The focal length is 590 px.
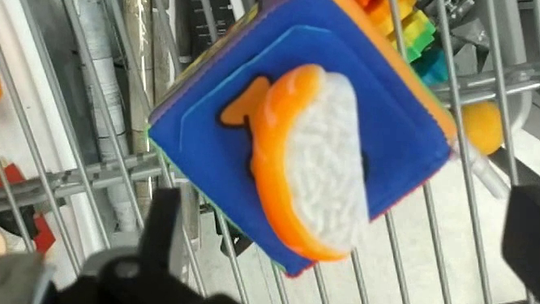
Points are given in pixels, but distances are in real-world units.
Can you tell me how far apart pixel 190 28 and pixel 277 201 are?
647 mm

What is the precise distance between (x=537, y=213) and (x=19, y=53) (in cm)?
64.2

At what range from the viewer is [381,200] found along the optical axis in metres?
0.203

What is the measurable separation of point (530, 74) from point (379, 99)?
14.2 cm

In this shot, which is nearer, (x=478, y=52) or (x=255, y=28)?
(x=255, y=28)

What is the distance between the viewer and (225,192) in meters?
0.203

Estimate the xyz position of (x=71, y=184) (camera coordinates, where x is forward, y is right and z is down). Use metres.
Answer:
(0.297, -0.101, 0.016)

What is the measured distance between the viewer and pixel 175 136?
19.8cm

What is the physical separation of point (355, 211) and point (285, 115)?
0.036 m

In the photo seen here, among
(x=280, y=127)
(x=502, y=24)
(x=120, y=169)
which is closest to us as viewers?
(x=280, y=127)

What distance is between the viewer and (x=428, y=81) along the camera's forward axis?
0.656 m

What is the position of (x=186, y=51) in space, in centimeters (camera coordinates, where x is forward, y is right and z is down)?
(80.1, -11.4, -13.6)

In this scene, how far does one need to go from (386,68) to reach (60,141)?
23.06 inches

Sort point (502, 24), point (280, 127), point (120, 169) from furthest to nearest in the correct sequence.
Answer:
1. point (502, 24)
2. point (120, 169)
3. point (280, 127)

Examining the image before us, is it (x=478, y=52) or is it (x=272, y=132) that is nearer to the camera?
(x=272, y=132)

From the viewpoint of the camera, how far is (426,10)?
74.3 cm

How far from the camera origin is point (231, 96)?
193 mm

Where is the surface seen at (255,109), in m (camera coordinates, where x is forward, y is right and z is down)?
(0.192, -0.005, -0.014)

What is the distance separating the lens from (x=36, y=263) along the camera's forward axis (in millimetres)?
109

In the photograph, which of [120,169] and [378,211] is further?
[120,169]

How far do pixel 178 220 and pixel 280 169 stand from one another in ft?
0.156

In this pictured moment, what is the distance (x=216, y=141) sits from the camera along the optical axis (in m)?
0.197

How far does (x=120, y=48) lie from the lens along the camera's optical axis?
81.4cm
